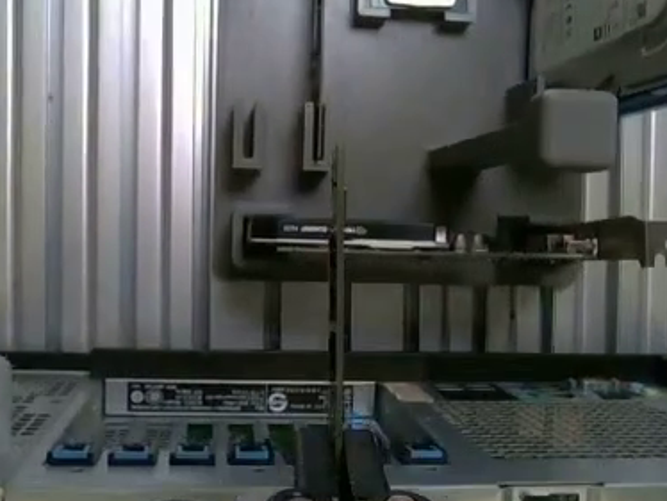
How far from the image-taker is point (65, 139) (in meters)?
0.366

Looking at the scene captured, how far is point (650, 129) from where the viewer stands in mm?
427

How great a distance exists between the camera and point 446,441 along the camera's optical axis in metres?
0.279

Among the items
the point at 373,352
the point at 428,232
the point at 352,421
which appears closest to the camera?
the point at 428,232

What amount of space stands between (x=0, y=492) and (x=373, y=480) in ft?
0.467

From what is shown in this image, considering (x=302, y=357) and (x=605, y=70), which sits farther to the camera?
(x=302, y=357)

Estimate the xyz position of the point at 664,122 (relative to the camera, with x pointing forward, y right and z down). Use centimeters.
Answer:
(42.9, 19.4, -7.6)

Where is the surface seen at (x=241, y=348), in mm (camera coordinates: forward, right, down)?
(385, -51, 54)

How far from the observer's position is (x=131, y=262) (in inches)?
14.68

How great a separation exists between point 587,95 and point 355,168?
0.148m

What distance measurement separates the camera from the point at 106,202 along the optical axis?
37.0 cm

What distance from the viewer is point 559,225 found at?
13.96 inches

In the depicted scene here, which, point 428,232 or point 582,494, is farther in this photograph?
point 428,232

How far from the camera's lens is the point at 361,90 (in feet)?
1.262

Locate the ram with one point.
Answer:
(339,275)

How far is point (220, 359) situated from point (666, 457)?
8.27 inches

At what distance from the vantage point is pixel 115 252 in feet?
1.218

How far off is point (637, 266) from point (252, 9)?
0.267m
